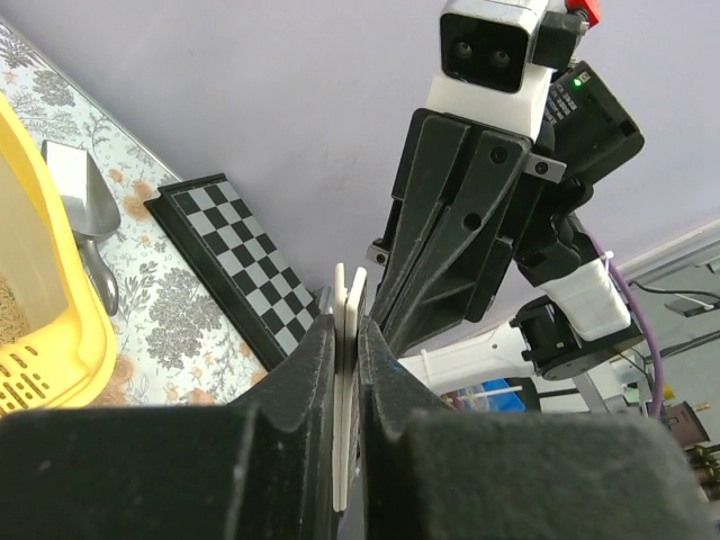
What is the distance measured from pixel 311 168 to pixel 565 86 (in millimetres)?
521

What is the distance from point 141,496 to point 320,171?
0.732 metres

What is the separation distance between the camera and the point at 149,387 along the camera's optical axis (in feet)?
1.640

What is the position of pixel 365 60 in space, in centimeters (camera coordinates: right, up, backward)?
(2.0, 30.4, -62.4)

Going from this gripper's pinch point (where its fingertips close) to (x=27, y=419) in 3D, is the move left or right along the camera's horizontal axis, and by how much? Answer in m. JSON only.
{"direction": "left", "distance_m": 0.023}

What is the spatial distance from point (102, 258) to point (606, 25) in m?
0.701

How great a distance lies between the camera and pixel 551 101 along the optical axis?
0.257 meters

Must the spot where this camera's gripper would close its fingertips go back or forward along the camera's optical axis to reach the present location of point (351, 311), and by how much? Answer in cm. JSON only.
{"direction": "back", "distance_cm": 2.7}

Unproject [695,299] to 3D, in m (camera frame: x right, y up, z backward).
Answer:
(0.488, -0.036, -0.617)

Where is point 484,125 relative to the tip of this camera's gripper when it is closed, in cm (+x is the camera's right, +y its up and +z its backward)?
(6.5, 8.8, -5.9)

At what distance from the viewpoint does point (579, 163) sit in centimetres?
27.0

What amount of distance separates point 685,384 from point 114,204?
2995 mm

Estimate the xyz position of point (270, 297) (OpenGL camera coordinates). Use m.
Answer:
(-0.125, -0.036, -0.685)

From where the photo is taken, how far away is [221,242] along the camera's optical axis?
659 millimetres

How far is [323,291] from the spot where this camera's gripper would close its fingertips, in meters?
0.735

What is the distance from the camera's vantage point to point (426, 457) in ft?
0.142

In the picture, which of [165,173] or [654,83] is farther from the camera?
[165,173]

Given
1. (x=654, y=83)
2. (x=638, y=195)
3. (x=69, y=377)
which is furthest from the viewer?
(x=638, y=195)

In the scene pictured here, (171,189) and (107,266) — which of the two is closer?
(107,266)

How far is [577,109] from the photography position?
0.252 m

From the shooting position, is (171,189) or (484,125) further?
(171,189)

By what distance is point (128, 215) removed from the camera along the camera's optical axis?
59.9 cm

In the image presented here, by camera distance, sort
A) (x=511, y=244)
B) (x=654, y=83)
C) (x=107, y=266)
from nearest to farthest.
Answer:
(x=511, y=244) → (x=107, y=266) → (x=654, y=83)

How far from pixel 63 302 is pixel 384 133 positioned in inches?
19.35

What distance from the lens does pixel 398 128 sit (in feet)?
2.230

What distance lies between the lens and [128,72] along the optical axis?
663 millimetres
